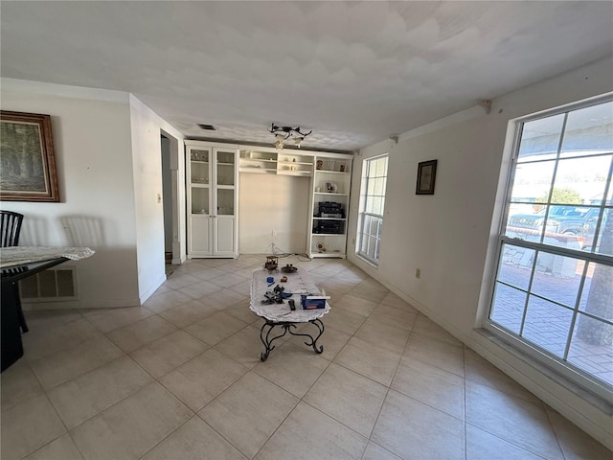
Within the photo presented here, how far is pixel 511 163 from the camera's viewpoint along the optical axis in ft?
6.67

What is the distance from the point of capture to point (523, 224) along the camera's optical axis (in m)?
1.96

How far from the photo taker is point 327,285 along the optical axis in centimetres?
365

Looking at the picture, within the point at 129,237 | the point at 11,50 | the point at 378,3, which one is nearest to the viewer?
the point at 378,3

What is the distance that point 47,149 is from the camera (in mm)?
2254

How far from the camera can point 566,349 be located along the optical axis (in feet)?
5.41

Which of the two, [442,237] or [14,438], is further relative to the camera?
[442,237]

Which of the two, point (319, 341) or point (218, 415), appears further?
point (319, 341)

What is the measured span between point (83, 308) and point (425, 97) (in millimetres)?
4041

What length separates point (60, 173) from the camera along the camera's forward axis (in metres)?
2.35

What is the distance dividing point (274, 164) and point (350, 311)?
3.32 m

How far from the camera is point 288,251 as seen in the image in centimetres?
537

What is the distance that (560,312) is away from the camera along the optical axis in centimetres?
169

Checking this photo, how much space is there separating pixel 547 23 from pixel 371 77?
956mm

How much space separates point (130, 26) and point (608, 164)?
9.77ft

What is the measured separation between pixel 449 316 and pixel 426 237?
91cm

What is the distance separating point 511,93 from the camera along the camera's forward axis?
1.95 metres

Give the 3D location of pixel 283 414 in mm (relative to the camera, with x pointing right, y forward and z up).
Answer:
(-145, 1475, -1138)

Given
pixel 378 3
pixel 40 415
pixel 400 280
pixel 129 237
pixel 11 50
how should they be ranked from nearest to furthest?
1. pixel 378 3
2. pixel 40 415
3. pixel 11 50
4. pixel 129 237
5. pixel 400 280

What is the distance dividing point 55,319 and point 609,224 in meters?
4.51

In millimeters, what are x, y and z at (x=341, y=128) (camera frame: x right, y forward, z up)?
(484, 3305, 1398)

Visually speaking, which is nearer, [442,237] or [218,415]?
[218,415]

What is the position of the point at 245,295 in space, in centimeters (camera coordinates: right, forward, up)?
(-80, 313, -86)
